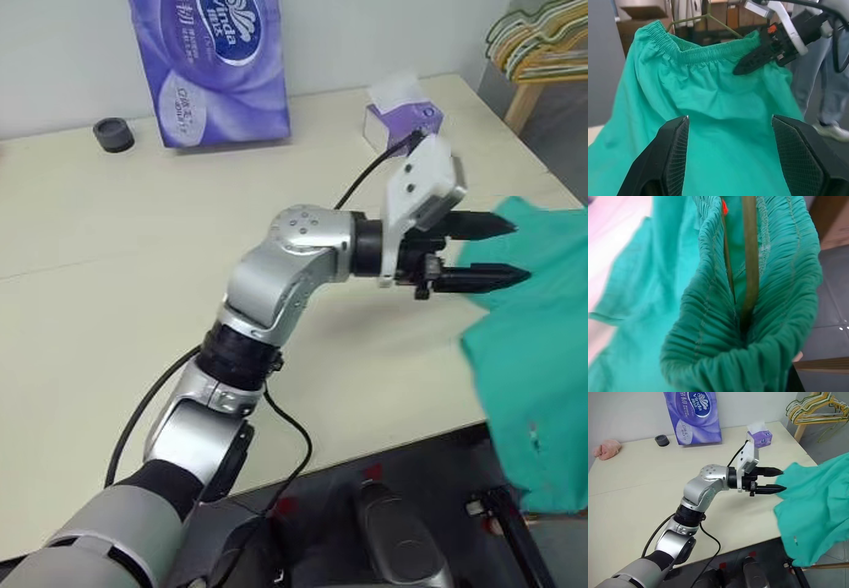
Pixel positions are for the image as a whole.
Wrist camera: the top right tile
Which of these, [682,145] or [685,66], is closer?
[682,145]

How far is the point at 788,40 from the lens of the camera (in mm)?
278

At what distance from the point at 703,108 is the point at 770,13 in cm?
17.5

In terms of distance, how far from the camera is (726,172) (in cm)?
27.8

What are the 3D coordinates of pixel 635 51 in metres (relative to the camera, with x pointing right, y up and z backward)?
(-0.128, 0.072, -0.292)

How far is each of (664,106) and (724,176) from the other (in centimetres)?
13.8

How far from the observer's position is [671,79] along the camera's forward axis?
30.4 centimetres

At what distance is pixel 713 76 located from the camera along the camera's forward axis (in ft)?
1.022

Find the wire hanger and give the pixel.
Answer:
(709, 15)

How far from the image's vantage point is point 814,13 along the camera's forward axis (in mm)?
271

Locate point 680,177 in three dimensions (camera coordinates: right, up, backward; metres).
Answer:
(-0.016, -0.034, -0.078)

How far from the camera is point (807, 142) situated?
0.229 feet

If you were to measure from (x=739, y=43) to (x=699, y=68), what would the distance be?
0.075 m

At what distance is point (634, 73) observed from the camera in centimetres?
28.7

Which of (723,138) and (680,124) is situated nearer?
(680,124)

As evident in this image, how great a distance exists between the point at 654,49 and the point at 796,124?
0.268 metres

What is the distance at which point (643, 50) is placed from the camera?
0.293 meters
